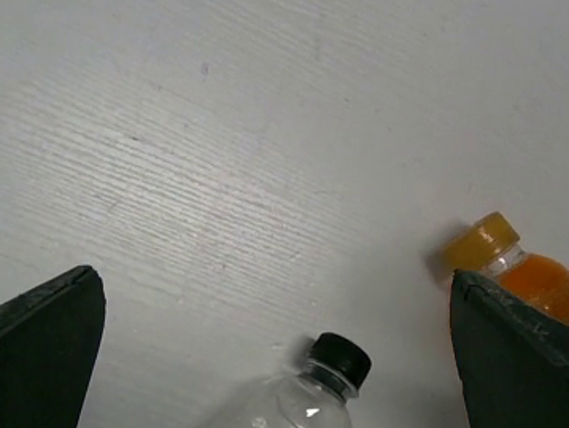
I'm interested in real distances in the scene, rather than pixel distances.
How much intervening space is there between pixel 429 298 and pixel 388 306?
26mm

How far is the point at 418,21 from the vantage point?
1.197 ft

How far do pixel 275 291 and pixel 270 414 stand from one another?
0.220 ft

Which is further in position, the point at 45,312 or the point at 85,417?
the point at 85,417

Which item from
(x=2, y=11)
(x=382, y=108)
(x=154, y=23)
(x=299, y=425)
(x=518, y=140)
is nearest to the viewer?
(x=299, y=425)

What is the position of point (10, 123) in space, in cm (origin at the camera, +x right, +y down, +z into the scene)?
(-12.5, -4.1, 28.5)

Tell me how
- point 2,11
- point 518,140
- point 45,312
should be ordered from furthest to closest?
1. point 518,140
2. point 2,11
3. point 45,312

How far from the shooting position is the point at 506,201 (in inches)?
14.57

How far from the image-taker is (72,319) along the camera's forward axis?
5.13 inches

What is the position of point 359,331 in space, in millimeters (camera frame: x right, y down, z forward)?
(40, 62, 329)

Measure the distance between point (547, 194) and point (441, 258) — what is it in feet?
0.290

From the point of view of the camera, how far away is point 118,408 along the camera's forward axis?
285mm

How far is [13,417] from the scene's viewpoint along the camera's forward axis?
0.105m

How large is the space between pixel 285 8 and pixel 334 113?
0.063 m

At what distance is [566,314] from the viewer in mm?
303

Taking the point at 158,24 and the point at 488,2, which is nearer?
the point at 158,24

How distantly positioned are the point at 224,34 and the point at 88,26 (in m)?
0.068

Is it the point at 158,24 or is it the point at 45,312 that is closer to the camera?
the point at 45,312

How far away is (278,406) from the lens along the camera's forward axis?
0.270 metres

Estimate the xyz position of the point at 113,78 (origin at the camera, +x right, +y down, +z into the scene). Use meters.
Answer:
(-0.082, -0.065, 0.303)

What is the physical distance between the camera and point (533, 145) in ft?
1.253

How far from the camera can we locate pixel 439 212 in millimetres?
354

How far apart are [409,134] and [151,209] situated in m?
0.151
